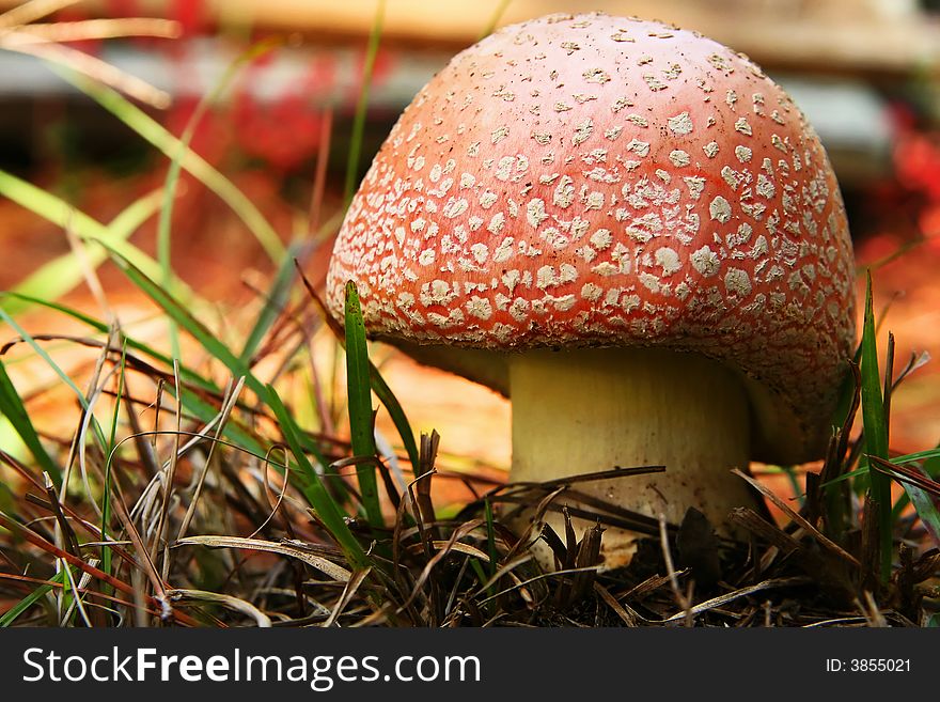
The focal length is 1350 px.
Question: The mushroom stem @ (633, 432) — depth (centimeters)? Number only.
Answer: 22.2

Question: How far apart, point to point, are the grass blade @ (178, 165) and the red mushroom @ (614, 258) (centimeters)? Number only.
Answer: 10.0

Question: By what amount is the grass blade @ (178, 165) deeper than the red mushroom @ (614, 258) (centimeters)? Number only.
Answer: 6.2

Question: From the camera's viewpoint, is the spot at (702, 384) closer in than the spot at (615, 276)? Yes or no?
Answer: no

Question: What's the z-distance of the spot at (803, 276) from the camera (centimeters)? Number only.
Answer: 20.0

Question: Quick one: depth of the spot at (553, 453) (centimeters)? Number only.
Answer: 22.5

